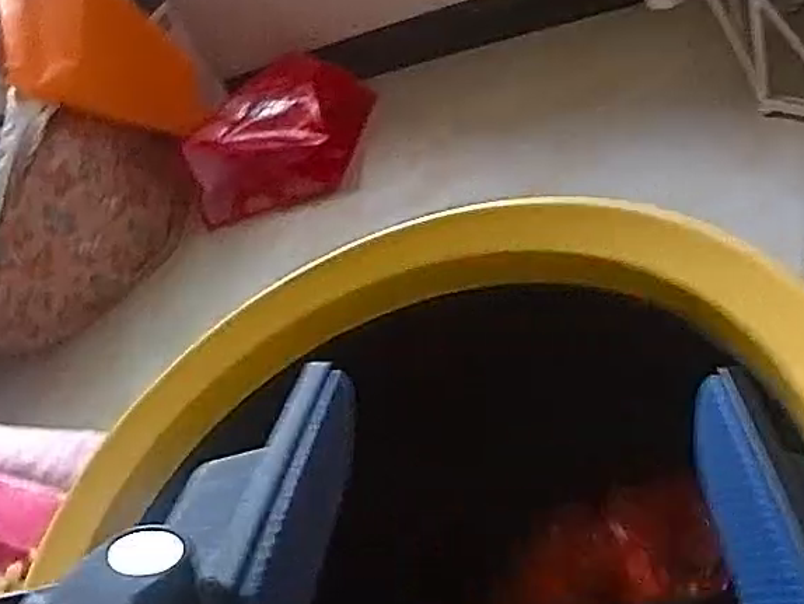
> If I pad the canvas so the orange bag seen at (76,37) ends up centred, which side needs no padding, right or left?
right
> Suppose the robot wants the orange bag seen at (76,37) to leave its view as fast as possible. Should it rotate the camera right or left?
right
